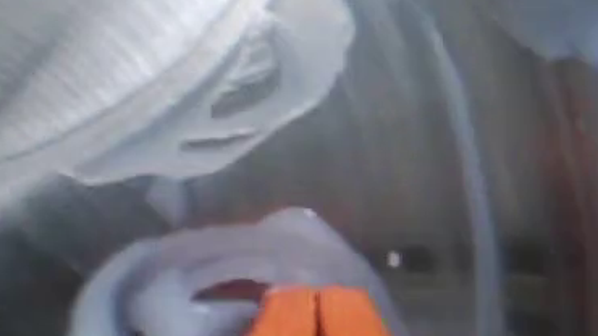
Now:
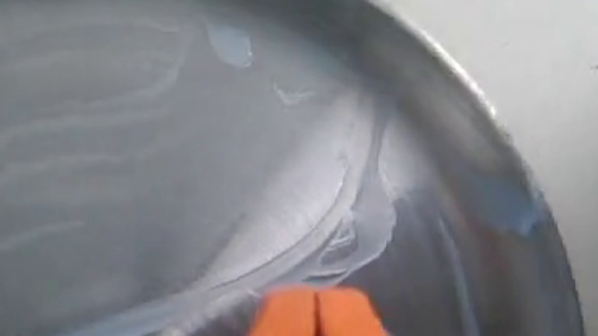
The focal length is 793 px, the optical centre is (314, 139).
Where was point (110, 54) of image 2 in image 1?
out of view
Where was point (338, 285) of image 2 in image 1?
[244, 153]
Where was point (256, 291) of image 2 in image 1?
[78, 170]
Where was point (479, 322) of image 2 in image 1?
[494, 209]
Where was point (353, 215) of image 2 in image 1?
[270, 22]
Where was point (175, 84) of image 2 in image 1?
out of view
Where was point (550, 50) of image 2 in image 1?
out of view
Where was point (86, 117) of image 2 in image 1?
out of view
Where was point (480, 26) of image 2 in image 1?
out of view
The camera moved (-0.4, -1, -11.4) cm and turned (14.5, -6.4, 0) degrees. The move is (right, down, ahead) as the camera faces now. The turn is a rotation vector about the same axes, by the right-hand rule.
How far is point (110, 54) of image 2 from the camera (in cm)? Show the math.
Match in image 1: out of view, so can't triangulate
Depth by eye: about 23.1 cm
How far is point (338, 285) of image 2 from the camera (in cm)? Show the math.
Match in image 1: (244, 153)
Lens distortion: small
Corrected for the turn = (244, 153) rotated by (-14.5, 6.4, 0) degrees = (332, 359)
Parallax in y = 359 - 285 = 74 px
Pixels from centre = 359 - 139 = 220 px
Depth = (focal length * move down - pixels from centre * move ahead) / parallax = (793 * (-1) - 220 * (-11.4)) / 74 = (-793 - (-2508)) / 74 = 1715 / 74 = 23.2 cm
